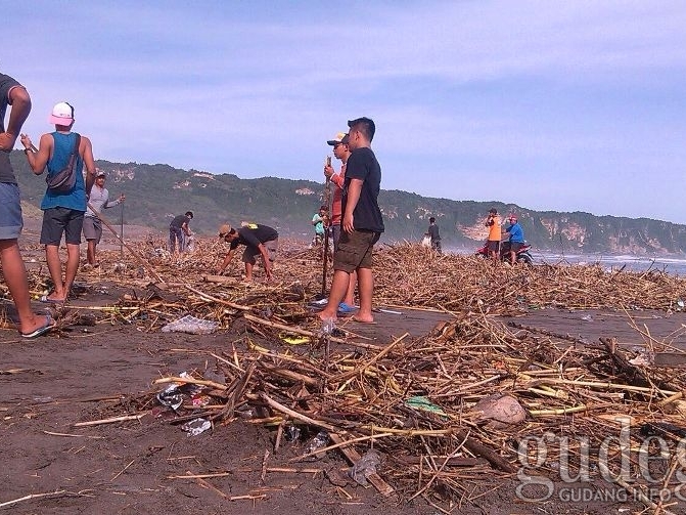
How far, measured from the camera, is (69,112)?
593 cm

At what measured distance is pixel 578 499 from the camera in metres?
2.38

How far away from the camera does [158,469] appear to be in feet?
7.97

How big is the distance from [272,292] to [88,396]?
10.4 ft

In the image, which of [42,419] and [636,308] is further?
[636,308]

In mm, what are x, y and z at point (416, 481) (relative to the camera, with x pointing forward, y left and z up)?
(2409, -304, -925)

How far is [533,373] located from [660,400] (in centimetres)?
68

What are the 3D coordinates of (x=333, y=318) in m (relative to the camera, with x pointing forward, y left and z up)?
(5.32, 0.08, -0.56)

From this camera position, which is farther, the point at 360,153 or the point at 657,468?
the point at 360,153

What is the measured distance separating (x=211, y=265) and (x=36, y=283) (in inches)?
168

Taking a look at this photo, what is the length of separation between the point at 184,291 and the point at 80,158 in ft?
5.78

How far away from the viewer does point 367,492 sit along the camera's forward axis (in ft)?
7.72

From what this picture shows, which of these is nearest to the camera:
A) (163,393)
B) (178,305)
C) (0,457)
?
(0,457)

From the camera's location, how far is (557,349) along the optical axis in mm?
4051

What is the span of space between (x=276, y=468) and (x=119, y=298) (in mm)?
4714

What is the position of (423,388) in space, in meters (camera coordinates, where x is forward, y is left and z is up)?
(3.20, -0.44, -0.72)

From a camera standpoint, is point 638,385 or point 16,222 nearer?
point 638,385

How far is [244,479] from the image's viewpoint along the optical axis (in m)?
2.39

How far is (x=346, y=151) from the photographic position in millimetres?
7430

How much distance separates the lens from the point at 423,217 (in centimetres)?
6495

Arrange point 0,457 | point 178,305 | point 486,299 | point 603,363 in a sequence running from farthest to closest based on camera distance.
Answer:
point 486,299 > point 178,305 > point 603,363 > point 0,457

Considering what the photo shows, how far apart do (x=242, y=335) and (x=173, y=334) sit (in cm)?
63

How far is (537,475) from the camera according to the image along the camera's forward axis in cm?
253
